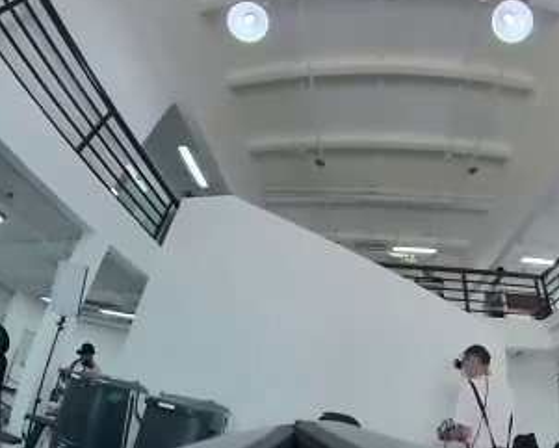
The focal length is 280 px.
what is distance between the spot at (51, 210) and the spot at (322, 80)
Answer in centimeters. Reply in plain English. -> The Euclidean distance from the spot at (51, 210) to the spot at (322, 80) measures 490.9 cm.
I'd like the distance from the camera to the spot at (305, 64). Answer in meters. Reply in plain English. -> The camera is separated from the spot at (305, 64) by 5.053 m.
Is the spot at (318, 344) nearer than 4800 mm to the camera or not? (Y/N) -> Y
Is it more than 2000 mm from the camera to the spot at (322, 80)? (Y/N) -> Y
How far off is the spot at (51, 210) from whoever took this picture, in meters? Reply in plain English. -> The distance between the lens and the spot at (51, 210) is 2.880 m.
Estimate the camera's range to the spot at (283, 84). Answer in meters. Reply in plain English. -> The depth of the spot at (283, 84) is 5.480 m.
